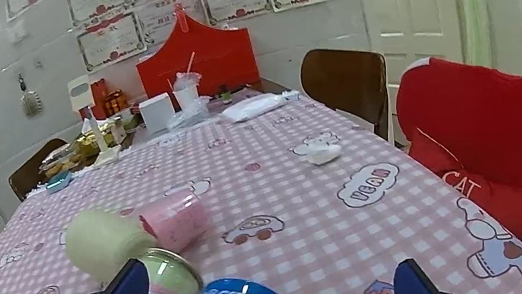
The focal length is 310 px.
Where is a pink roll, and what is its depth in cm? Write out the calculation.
Pixel: (176, 218)
Edge pixels: (159, 199), (193, 241)
Span in the image = √((193 - 159)² + (241 - 199)²) = 54 px
Real span ≈ 5.9 cm
Distance = focal length · real span / span in the image = 310 · 5.9 / 54 = 33.9 cm
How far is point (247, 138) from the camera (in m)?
0.596
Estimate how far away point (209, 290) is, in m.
0.191
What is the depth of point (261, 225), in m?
0.344
